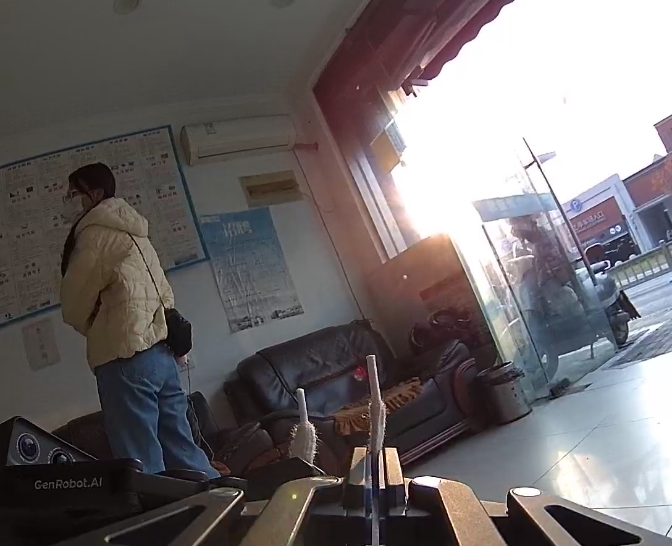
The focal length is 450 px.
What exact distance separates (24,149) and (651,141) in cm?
474.7

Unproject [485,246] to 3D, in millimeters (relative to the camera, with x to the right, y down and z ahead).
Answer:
(858, -171, 2604)

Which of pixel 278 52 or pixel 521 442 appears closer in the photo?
pixel 521 442

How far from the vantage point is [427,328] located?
281.9cm

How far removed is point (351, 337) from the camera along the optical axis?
304.7 cm

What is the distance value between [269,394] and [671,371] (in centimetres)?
202.0

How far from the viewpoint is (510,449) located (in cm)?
166.9

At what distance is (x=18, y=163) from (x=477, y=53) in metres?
3.60

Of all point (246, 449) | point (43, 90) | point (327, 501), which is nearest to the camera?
point (327, 501)

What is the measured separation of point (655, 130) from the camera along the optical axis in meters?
2.99

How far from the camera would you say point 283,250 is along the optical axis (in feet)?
10.94

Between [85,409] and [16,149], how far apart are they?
2.03m

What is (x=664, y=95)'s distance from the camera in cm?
267.1

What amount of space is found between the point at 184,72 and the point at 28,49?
1232mm

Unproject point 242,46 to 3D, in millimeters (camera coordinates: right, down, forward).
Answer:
(-713, -1716, 3143)

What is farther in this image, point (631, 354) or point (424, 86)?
point (424, 86)

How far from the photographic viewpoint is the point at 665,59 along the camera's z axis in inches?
98.15

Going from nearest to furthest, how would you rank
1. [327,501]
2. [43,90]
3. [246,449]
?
[327,501] → [246,449] → [43,90]

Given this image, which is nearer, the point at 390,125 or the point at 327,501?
the point at 327,501

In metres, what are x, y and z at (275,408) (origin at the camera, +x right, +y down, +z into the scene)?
(-0.329, 0.716, 2.400)

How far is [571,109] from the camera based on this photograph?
3.32 meters

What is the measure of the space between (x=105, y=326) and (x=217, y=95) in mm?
2725

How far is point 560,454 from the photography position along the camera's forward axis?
1348 millimetres
